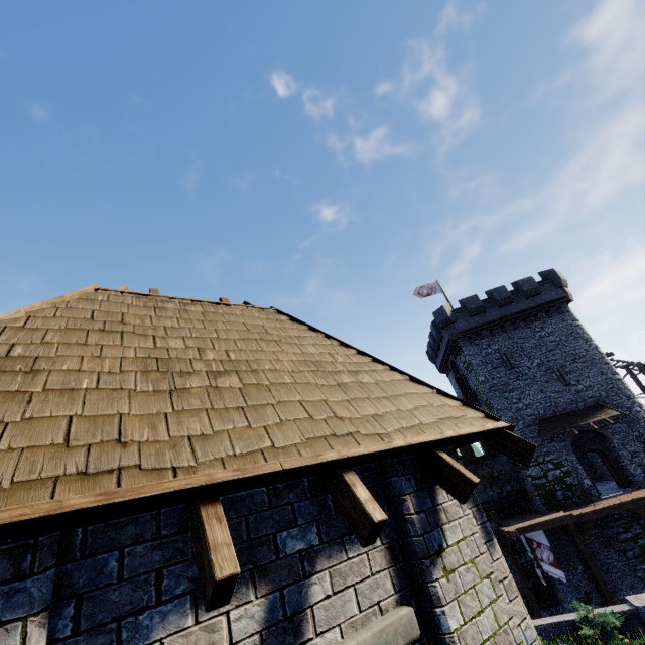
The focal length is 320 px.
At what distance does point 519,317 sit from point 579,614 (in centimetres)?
2244

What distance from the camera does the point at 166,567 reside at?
2279 mm

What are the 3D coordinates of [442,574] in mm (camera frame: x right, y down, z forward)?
(1168, 2448, 3127)

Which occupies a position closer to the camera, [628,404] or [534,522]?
[534,522]

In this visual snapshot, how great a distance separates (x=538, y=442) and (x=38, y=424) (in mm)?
29698

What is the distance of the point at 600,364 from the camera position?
2561 centimetres

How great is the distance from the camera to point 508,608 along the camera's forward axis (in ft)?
10.9

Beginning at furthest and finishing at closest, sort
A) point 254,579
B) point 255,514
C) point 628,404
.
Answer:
point 628,404 > point 255,514 > point 254,579

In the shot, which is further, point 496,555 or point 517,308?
point 517,308

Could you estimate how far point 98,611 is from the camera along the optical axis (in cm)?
201

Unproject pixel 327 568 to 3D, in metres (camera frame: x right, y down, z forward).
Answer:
(0.04, 2.15, 2.82)

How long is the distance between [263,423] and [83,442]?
1364 millimetres

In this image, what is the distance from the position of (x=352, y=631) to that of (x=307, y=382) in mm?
2311

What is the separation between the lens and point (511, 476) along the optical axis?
25375 mm

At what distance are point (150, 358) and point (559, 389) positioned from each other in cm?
3050

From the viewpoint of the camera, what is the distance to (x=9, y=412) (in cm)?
228

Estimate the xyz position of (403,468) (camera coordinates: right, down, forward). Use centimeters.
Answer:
(90, 162, 359)

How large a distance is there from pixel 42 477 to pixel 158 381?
1233 mm

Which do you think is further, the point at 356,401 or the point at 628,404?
the point at 628,404

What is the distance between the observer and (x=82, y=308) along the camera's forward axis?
4078 millimetres

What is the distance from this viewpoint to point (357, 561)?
2.98 meters

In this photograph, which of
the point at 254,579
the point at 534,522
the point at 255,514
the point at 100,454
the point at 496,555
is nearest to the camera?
the point at 100,454

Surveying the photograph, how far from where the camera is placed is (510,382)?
26.5m
